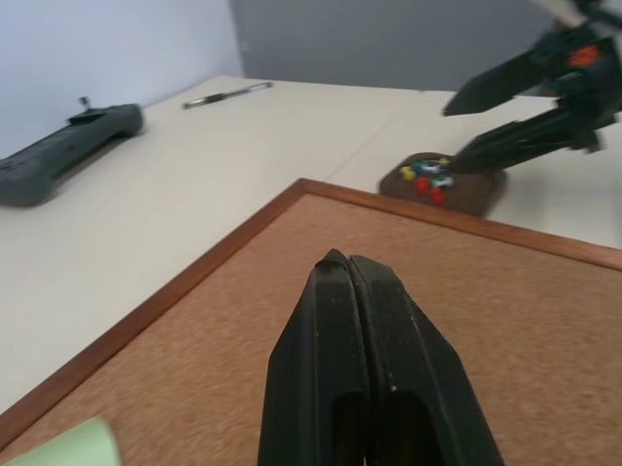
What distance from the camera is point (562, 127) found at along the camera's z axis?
23.3 cm

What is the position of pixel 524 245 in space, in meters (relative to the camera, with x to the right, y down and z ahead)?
(0.135, 0.008, 0.246)

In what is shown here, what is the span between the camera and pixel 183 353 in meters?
0.21

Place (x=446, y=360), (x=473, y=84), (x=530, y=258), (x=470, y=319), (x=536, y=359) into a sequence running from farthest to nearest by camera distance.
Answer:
(x=473, y=84) → (x=530, y=258) → (x=470, y=319) → (x=536, y=359) → (x=446, y=360)

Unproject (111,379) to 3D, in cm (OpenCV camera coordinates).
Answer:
(-10.2, 7.6, 20.2)

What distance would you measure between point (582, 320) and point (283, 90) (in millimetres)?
555

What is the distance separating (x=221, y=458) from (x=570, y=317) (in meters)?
0.18

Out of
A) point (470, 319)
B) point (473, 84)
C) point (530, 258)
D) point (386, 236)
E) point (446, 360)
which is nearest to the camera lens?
point (446, 360)

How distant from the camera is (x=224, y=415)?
179mm

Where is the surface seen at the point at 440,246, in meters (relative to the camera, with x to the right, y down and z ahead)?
(0.085, 0.009, 0.258)

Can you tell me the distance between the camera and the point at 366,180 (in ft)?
1.18

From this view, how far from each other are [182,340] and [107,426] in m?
0.05

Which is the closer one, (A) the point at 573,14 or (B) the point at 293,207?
(A) the point at 573,14

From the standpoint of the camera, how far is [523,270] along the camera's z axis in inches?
9.09

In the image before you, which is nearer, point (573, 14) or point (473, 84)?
point (573, 14)

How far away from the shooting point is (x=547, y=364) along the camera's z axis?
0.590 feet

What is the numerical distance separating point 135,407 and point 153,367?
0.02m

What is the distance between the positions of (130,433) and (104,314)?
10.0 cm

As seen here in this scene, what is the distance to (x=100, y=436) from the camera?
0.18m

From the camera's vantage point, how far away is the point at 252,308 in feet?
0.76

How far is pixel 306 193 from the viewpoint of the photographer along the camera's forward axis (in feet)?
1.10

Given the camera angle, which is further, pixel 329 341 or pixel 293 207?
pixel 293 207

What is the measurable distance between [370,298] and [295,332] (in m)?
0.01
